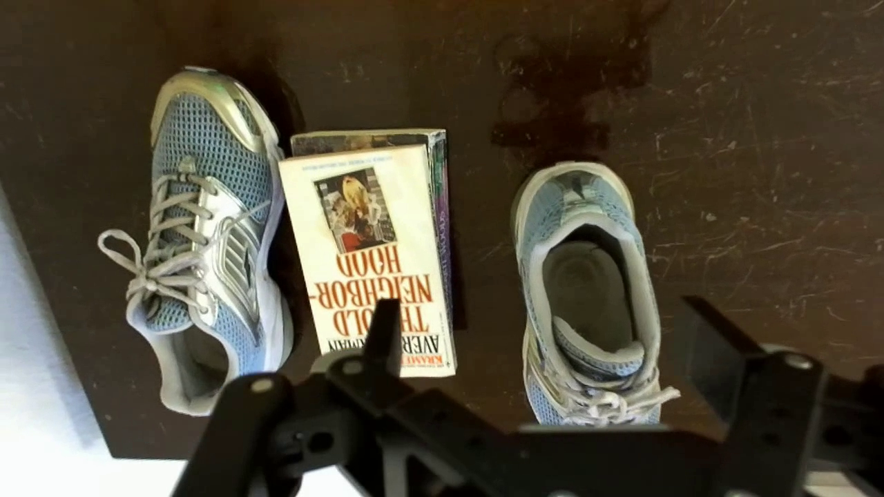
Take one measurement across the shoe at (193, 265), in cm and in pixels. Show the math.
Real size: about 28.5 cm
Endpoints: (182, 72), (203, 414)
Size in the image = sqrt((203 - 182)^2 + (414 - 72)^2) = 343 px
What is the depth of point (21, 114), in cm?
44.9
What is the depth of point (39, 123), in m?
0.449
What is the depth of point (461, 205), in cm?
40.5
